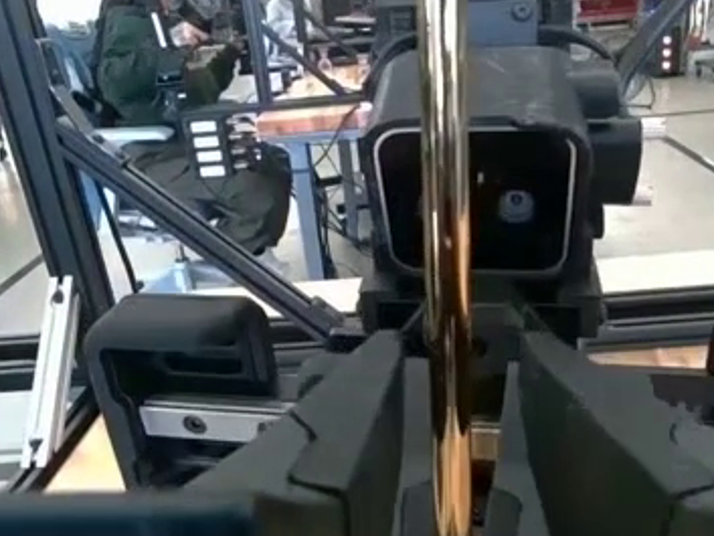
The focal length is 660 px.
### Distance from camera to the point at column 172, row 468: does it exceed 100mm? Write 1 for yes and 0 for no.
1

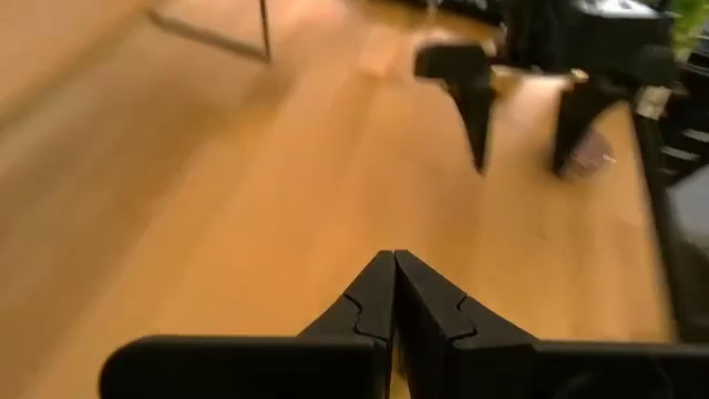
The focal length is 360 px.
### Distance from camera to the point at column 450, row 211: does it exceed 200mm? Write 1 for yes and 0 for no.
1

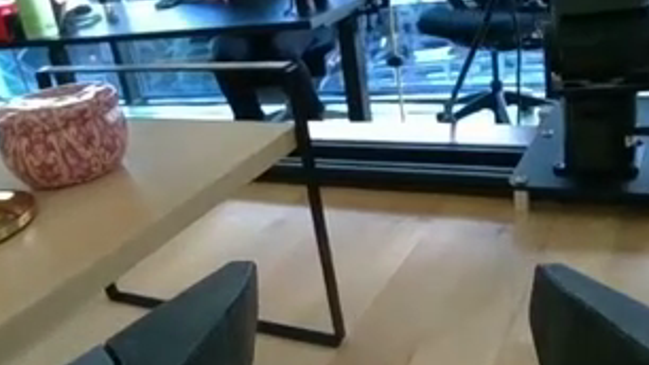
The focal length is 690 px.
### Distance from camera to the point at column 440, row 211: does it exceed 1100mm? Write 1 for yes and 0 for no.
0

